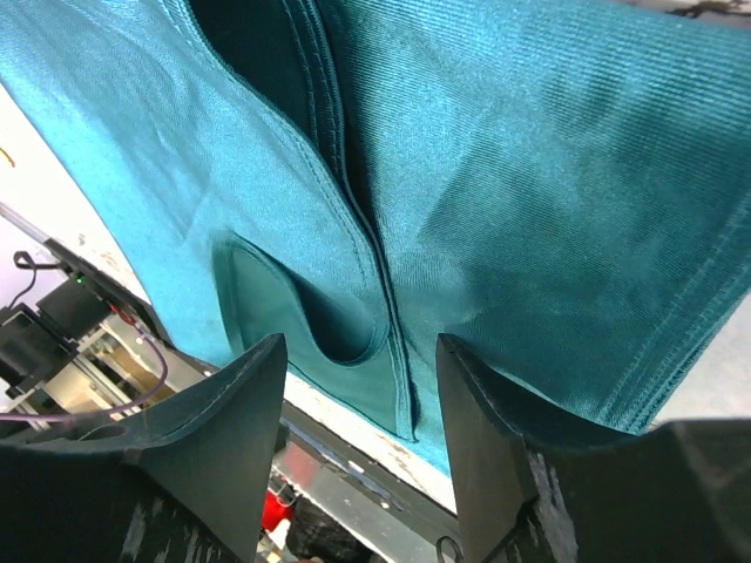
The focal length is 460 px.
Input: Straight-line distance, gripper fingertips to the cloth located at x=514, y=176? (Unit: m) Return JSON.
Output: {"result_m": 0.081}
